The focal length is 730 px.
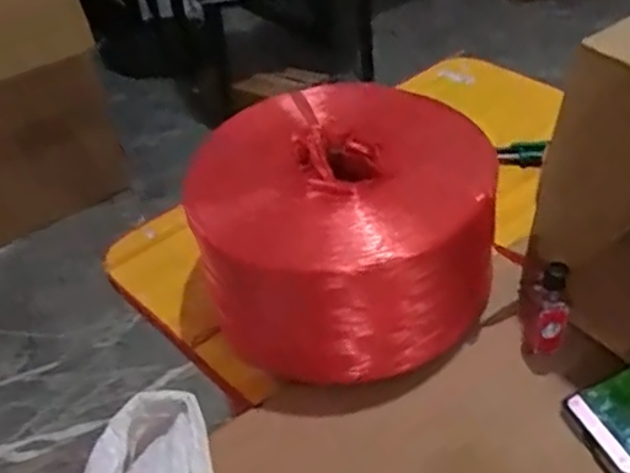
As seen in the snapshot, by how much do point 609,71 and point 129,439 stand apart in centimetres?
45.7

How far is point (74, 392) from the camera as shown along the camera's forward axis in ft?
4.61

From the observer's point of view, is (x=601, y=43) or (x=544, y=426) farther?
(x=544, y=426)

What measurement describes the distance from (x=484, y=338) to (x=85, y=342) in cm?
111.6

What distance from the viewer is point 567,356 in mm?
607

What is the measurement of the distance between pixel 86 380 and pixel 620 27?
119.6 cm

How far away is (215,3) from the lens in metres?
1.76

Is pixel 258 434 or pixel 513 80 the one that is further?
pixel 513 80

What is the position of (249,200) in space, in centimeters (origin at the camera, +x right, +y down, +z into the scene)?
(-5.9, -3.3, 67.0)

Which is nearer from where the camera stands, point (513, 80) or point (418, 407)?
point (418, 407)

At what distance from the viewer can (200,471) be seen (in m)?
0.52

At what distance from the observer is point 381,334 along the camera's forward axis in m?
0.56

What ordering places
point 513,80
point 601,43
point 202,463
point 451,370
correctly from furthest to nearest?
1. point 513,80
2. point 451,370
3. point 202,463
4. point 601,43

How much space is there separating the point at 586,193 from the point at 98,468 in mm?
437

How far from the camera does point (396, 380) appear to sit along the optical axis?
592mm

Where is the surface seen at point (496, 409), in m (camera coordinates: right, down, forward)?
(0.135, 0.129, 0.541)

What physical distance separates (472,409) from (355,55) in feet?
5.79

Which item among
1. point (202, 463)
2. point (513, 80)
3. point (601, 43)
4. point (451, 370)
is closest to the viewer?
point (601, 43)

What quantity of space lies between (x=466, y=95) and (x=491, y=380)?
0.53 metres

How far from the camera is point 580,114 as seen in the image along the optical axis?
1.729 ft

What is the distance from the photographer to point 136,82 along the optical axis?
201.7 centimetres

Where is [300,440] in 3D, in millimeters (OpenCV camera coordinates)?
(-11, 148, 534)

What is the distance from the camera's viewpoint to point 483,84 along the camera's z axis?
99.0 centimetres
